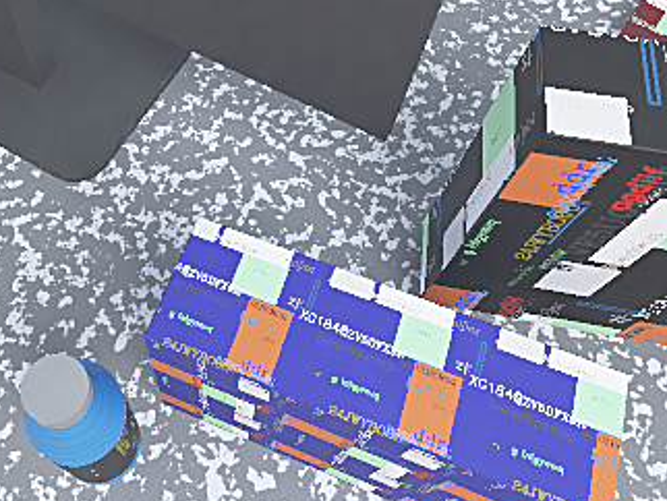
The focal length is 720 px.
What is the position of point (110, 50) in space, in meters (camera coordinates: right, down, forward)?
(-0.180, -0.161, 0.549)

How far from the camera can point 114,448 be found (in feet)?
1.20

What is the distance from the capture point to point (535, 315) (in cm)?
51.0

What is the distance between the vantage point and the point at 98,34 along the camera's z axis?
1.816 feet

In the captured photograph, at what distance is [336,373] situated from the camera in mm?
332

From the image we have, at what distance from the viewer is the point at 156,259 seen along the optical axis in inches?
19.56

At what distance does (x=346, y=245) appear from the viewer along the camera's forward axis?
1.717 feet

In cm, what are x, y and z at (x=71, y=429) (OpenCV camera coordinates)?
(-11.9, 8.2, 32.2)

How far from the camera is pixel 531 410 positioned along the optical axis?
34.0 cm

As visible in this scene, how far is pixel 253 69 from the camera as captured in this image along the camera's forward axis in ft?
1.40

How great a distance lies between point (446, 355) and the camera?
34.3 cm

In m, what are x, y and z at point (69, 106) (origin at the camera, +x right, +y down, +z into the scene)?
(-0.204, -0.110, 0.523)

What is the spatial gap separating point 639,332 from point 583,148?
8.89 inches
